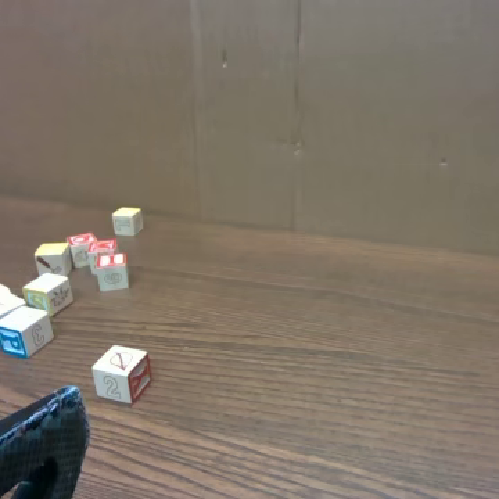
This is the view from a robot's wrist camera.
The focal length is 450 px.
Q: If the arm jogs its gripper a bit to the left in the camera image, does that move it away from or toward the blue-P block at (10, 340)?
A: toward
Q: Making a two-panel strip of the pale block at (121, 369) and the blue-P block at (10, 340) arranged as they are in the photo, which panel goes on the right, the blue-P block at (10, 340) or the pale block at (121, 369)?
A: the pale block
